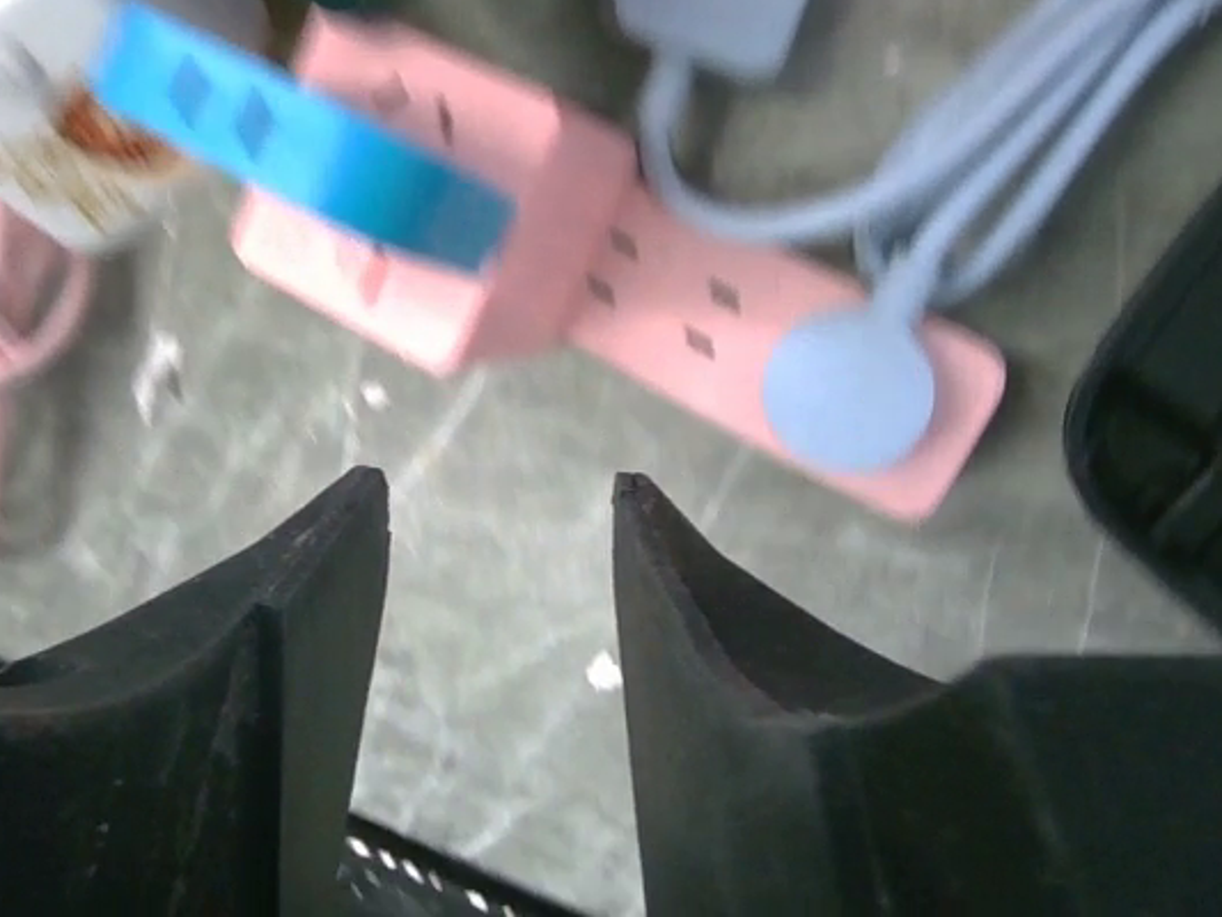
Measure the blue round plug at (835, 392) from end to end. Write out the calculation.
Actual size ≈ 3.5 cm
Opposite edges: (764, 392), (934, 392)
Size in pixels = 934 - 764 = 170 px
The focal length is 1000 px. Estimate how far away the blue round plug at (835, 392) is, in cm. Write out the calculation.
Depth = focal length × actual size / size in pixels = 1000 × 3.5 / 170 = 20.6 cm
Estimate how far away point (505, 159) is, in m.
0.190
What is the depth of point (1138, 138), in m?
0.230
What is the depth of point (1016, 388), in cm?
24.2
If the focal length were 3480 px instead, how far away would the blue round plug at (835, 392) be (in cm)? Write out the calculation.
Depth = focal length × actual size / size in pixels = 3480 × 3.5 / 170 = 71.6 cm
